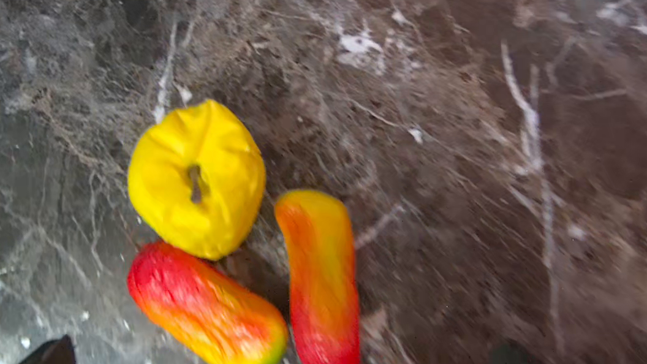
Relative to the jaws, the side-to-side position of the bumpy yellow fruit is 3.3cm to the left.
Ignoring sideways offset, the bumpy yellow fruit is ahead of the fingertips along the gripper's axis by 9.3cm.
